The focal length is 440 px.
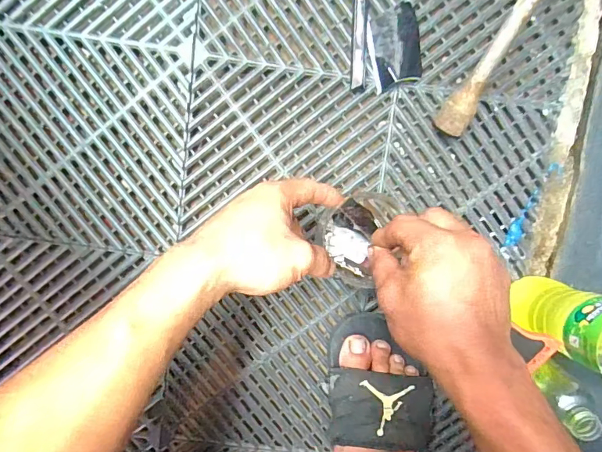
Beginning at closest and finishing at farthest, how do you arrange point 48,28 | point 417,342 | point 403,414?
point 417,342
point 403,414
point 48,28

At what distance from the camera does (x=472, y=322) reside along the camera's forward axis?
0.882ft

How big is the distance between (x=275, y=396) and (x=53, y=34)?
42.1 cm

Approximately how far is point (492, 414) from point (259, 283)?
16.2 cm

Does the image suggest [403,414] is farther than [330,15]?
No

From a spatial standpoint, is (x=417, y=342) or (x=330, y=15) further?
(x=330, y=15)

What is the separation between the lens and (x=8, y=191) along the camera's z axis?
1.466ft

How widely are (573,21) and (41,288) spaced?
0.60 metres

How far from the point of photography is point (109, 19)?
0.45 meters

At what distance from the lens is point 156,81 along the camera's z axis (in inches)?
17.68

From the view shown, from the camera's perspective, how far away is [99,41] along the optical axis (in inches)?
17.61

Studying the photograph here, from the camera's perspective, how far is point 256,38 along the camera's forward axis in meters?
0.45

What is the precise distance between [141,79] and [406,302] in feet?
1.11

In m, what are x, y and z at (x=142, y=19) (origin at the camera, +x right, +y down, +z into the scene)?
(-0.151, -0.192, 0.448)

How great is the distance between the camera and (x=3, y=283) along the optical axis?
44.8 centimetres

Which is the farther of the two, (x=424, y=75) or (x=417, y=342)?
(x=424, y=75)

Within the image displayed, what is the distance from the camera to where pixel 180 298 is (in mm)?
242

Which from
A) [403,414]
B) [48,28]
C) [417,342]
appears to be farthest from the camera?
[48,28]

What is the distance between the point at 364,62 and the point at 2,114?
0.36 m

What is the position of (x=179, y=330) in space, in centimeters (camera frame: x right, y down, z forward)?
(-6.9, 6.0, 24.2)

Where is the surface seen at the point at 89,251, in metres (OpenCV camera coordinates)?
(-0.217, 0.029, 0.449)

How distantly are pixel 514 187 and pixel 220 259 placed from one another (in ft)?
1.12

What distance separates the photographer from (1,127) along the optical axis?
0.45m
